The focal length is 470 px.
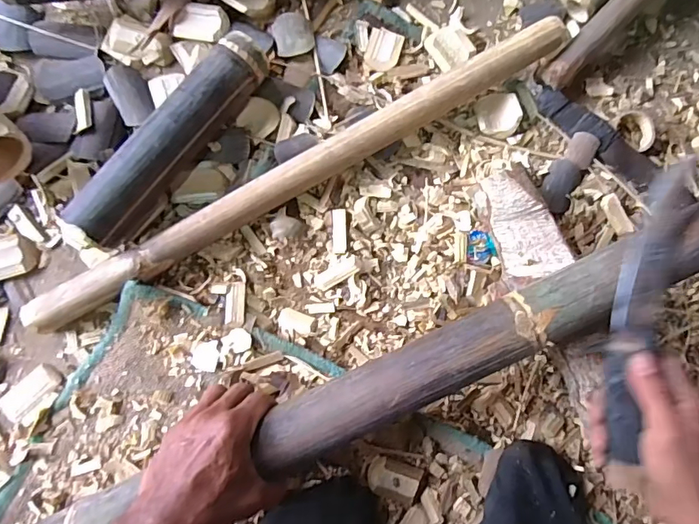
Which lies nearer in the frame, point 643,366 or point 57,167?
point 643,366

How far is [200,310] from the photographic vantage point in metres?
0.523

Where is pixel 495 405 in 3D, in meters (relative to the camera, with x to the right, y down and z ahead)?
(0.163, 0.158, 0.501)

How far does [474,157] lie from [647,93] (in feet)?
0.810

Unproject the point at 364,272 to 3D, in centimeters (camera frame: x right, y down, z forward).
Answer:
(2.0, 1.2, 53.0)

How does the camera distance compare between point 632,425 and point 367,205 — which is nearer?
point 632,425

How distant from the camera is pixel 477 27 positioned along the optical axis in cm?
57.5

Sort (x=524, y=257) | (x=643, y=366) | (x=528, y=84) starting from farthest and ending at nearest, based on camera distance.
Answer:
1. (x=528, y=84)
2. (x=524, y=257)
3. (x=643, y=366)

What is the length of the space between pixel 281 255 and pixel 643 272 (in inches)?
14.54

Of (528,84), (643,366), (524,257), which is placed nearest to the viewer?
(643,366)

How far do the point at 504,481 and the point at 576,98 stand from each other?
0.459 meters

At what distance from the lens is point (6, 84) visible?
575 mm

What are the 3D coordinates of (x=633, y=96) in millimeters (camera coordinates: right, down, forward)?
(361, -211, 554)

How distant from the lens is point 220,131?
557 mm

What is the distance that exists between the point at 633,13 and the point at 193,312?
2.003 feet

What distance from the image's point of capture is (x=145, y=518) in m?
0.378

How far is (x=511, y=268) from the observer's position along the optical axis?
19.30 inches

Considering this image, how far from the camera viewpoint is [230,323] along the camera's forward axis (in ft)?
1.713

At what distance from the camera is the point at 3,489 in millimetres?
506

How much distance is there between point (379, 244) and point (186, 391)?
0.838 ft

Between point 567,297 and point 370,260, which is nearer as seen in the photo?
point 567,297

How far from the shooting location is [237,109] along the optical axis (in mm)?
563

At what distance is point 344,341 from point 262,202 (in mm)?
177
